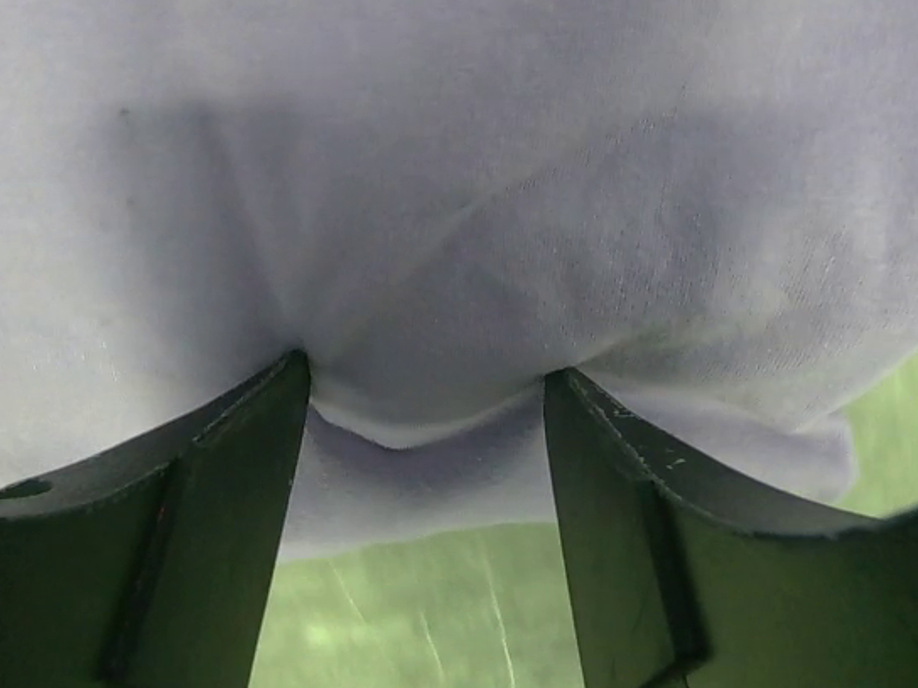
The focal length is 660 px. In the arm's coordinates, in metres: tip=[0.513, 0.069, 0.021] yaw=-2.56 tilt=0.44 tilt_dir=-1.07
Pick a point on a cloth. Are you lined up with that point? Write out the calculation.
Cloth: at (459, 140)
Going straight down, the gripper lands at: (421, 371)
Gap right in the image ≈ 0.007 m
Gap up in the image ≈ 0.051 m
Image right, in the arm's axes = (cos(yaw), sin(yaw)) = (cos(-2.56), sin(-2.56)) = (-0.836, -0.549)
Image up, in the arm's axes = (-sin(yaw), cos(yaw)) = (0.549, -0.836)
Move = gap right · image right + gap up · image up = 0.007 · (-0.836, -0.549) + 0.051 · (0.549, -0.836) = (0.022, -0.046) m
Goal = tip + move = (0.513, 0.069) + (0.022, -0.046) = (0.535, 0.023) m
Length of the move = √(0.022² + (-0.046)²) = 0.051 m
Lined up (within 0.02 m)? 0.051 ≥ 0.02, so no
